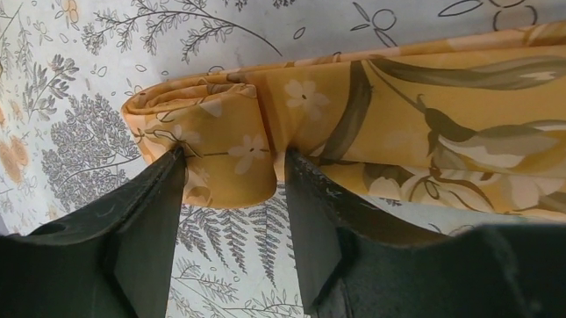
<question>For this frame, decide whether the end effector is aligned with the small coil at [217, 130] to within 4cm. Format: JSON</question>
<answer>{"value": true}</answer>
